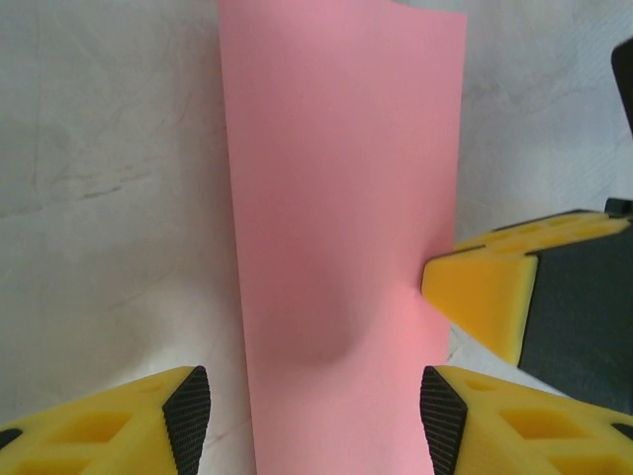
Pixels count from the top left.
The estimated depth of the point at (526, 395) from the camera is 7.2 centimetres.
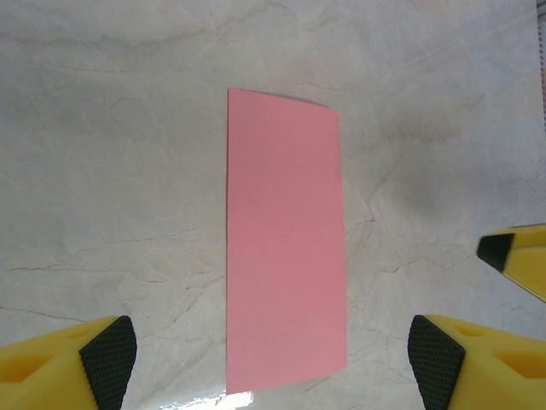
The estimated depth of the point at (229, 186) from the camera is 21.1 centimetres.
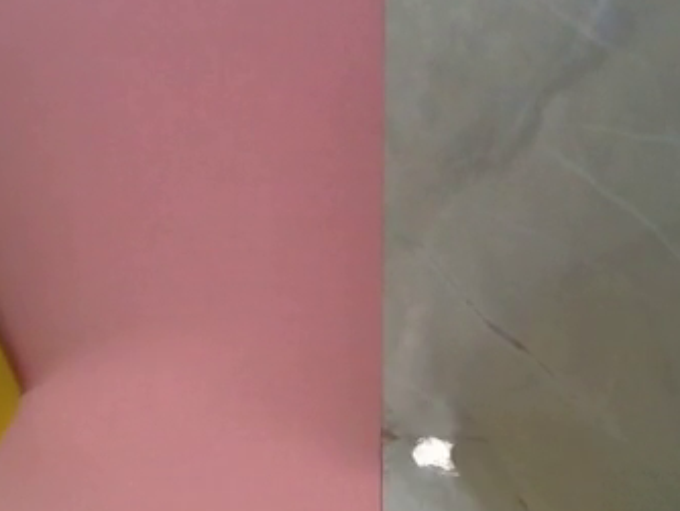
The estimated depth of the point at (302, 231) from the camera is 10.0 centimetres.
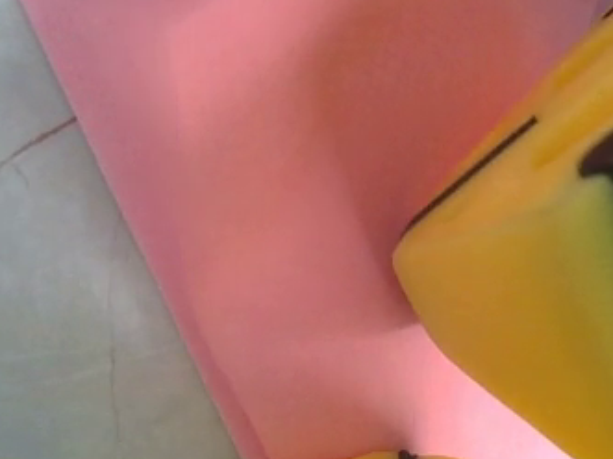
The estimated depth of the point at (104, 345) from the camera is 8.0 centimetres.
